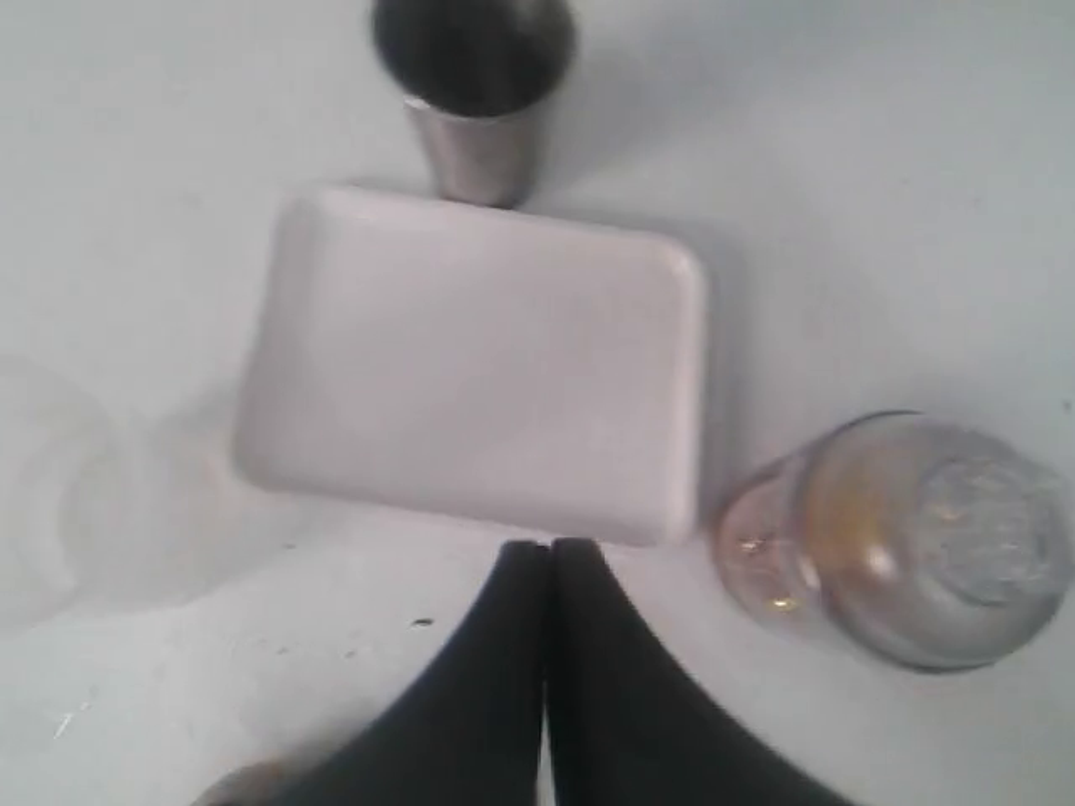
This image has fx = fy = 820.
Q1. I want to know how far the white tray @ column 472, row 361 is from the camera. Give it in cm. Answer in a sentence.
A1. The white tray @ column 472, row 361 is at a depth of 45.1 cm.

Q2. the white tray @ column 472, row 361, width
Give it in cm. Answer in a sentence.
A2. Measured across, the white tray @ column 472, row 361 comes to 16.9 cm.

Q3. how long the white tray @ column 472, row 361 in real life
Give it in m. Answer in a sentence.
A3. The longest measurement of the white tray @ column 472, row 361 is around 0.239 m.

